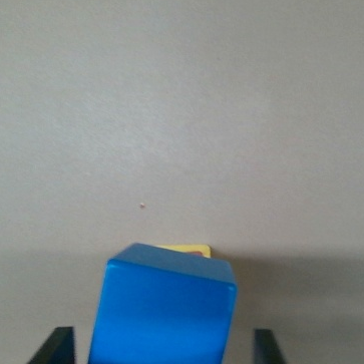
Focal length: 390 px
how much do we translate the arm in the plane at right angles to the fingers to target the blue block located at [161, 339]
0.001 m left / 0.009 m up.
